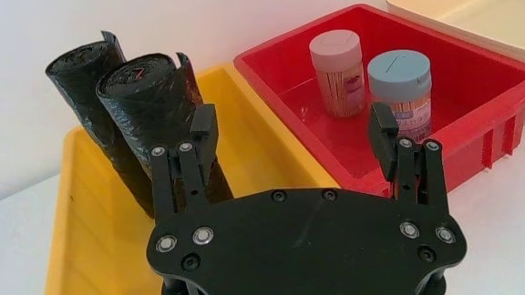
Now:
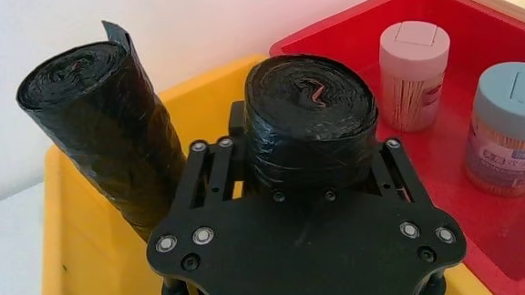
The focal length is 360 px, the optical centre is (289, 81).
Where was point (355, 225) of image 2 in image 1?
on the gripper
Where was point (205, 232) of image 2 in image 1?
on the gripper
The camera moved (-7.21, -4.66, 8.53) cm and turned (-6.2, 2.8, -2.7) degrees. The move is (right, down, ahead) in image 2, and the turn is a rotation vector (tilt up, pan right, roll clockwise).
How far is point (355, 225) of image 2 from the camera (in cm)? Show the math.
Match in image 1: it moves with the camera, so can't triangulate
Depth ≈ 11.1 cm
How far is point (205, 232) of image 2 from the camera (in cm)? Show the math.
Match in image 1: it moves with the camera, so can't triangulate
Depth ≈ 10.8 cm
